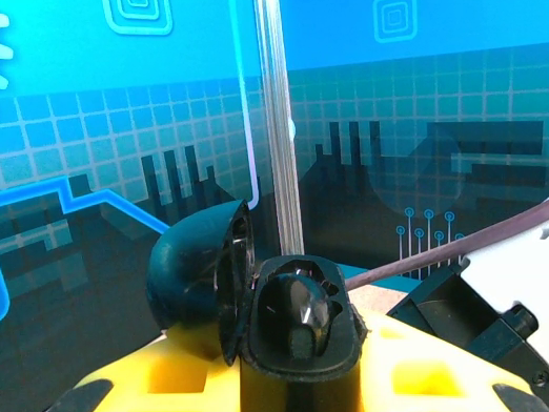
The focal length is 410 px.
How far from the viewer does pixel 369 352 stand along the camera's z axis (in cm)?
6.9

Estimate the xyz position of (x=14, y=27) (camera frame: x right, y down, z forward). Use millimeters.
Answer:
(-312, -214, 492)

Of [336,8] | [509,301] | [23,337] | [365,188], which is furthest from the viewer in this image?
[365,188]

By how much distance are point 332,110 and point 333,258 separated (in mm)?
320

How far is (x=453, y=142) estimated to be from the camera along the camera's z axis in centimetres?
66.6

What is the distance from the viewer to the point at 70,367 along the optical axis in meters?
0.59

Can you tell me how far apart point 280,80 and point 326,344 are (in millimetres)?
806

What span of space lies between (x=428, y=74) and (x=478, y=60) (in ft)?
0.26

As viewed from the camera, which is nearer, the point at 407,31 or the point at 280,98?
the point at 407,31

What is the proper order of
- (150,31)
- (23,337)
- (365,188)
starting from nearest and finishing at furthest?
(23,337) < (150,31) < (365,188)

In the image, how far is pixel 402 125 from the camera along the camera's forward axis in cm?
71.3

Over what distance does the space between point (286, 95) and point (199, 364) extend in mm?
809

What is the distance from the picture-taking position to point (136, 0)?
60.5 centimetres

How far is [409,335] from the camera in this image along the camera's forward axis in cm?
7.4

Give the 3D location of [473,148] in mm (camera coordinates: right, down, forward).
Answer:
(326, -94, 648)

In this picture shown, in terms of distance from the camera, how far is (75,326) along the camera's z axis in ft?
1.92

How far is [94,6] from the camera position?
1.838 feet

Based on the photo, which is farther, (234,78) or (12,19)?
(234,78)

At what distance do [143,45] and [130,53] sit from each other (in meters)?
0.03

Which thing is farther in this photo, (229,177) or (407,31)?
(229,177)

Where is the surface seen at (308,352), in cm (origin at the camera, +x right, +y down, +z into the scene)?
(0.5, 2.3, 6.4)

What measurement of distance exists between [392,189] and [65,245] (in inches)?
21.55

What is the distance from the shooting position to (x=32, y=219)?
1.735 ft
